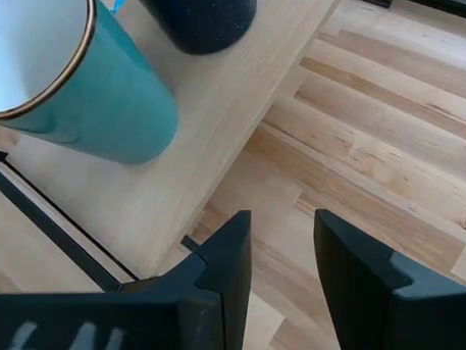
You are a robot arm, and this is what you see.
Can you tell me how I should move the hand, sideways, vertically and forward or back, to get to the black speckled mug at (202, 11)? Use a full sentence.
The hand-frame displacement from the fingertips to the black speckled mug at (202, 11) is 4.9 centimeters to the left, 7.7 centimeters up and 16.6 centimeters forward.
Where does the teal mug at (52, 76) sit laterally compared with the fingertips? Use a full sentence.
Relative to the jaws, the side-to-side position of the teal mug at (52, 76) is 11.4 centimeters to the left.
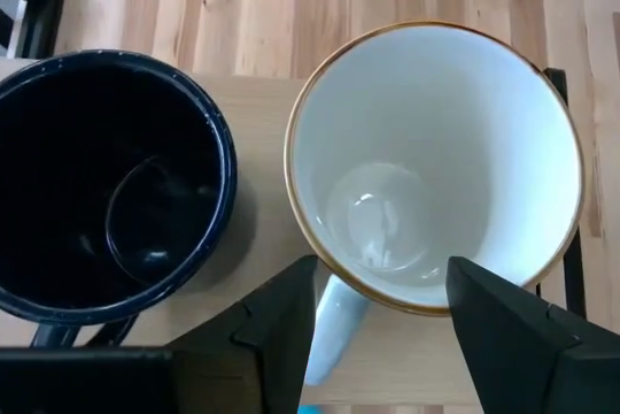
Can you tell me how I should move the hand, sideways, vertically and forward or back, to get to the black mug? Use a full sentence.
The hand-frame displacement from the fingertips to the black mug is 14.5 centimeters to the left, 0.4 centimeters up and 10.2 centimeters forward.
Where does the mug handle at (55, 335) sit laterally compared with the fingertips? Use a full sentence.
Relative to the jaws, the side-to-side position of the mug handle at (55, 335) is 12.8 centimeters to the left.
